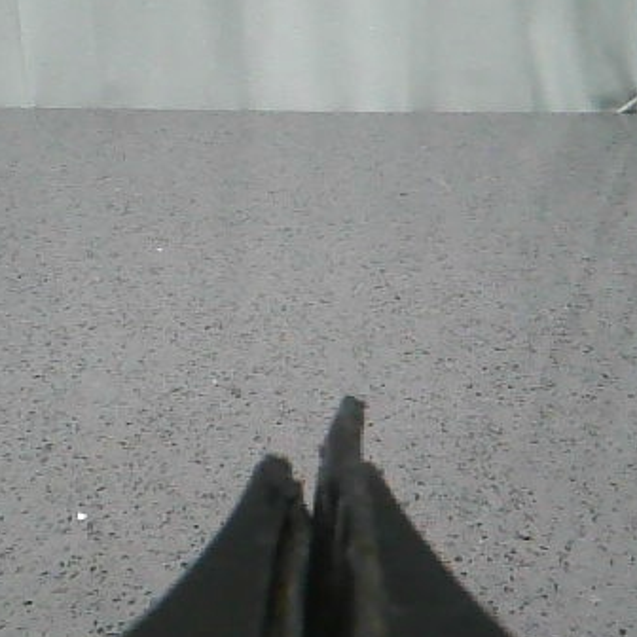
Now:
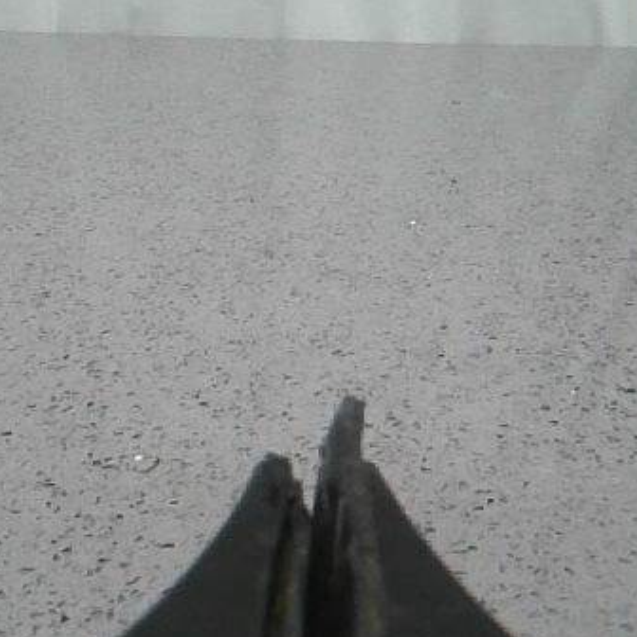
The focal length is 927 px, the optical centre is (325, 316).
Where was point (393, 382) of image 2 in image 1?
hidden
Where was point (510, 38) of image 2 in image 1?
[457, 103]
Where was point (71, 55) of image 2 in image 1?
[49, 135]
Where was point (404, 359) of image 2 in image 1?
hidden
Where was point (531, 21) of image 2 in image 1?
[476, 88]
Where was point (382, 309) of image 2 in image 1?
hidden
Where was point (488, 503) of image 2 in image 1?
out of view
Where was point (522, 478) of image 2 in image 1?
hidden
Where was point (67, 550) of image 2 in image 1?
out of view
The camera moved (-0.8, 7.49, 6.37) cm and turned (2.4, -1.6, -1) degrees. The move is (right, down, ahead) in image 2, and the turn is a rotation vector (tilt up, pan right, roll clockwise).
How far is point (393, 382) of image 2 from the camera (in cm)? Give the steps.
Match in image 1: hidden, so can't triangulate
Depth ≈ 28.7 cm
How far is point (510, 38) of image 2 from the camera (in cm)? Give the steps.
Match in image 1: (457, 103)
Lens distortion: small
With the camera's turn undone = (457, 103) rotated by (-2.4, 1.6, 1) degrees = (486, 145)
Disparity in y = 145 - 38 = 107 px
Pixels from centre = 145 - 316 = -171 px
Depth = (focal length * move down - pixels from centre * move ahead) / disparity = (927 * 7.49 - (-171) * 6.37) / 107 = (6943.23 - (-1089.27)) / 107 = 8032.5 / 107 = 75.1 cm
